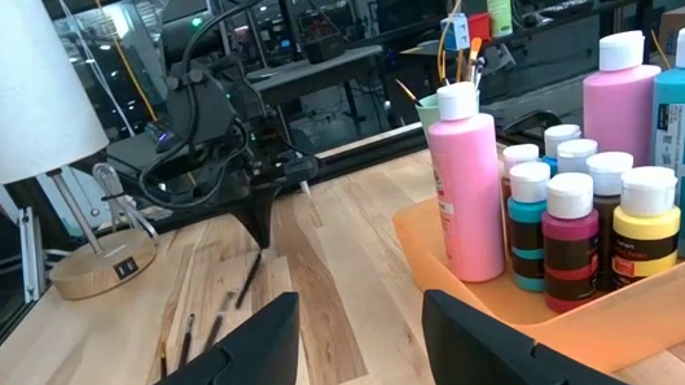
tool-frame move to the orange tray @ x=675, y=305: 0.188 m to the right, 0.066 m down and 0.112 m forward.
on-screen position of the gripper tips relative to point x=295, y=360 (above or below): Above.
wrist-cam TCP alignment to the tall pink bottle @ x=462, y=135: 0.087 m to the right and 0.016 m up.
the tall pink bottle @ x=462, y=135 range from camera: 0.305 m.
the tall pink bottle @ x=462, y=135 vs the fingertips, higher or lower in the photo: Higher.
